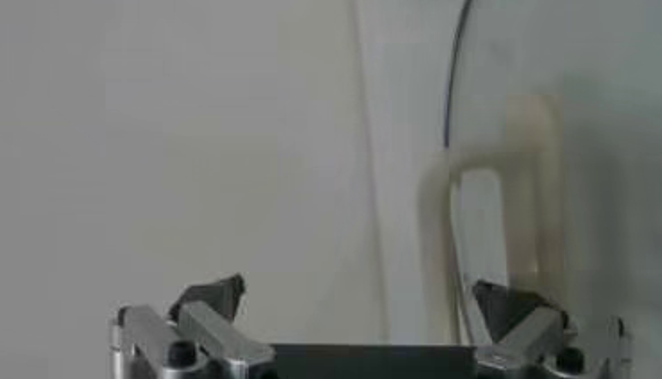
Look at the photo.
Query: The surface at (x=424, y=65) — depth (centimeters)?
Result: 37.0
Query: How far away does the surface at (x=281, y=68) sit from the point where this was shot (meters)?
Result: 0.525
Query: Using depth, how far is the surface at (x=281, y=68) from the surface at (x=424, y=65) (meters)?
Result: 0.189
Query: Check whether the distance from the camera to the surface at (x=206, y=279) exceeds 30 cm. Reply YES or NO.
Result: YES
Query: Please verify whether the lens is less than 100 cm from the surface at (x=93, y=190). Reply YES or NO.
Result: YES
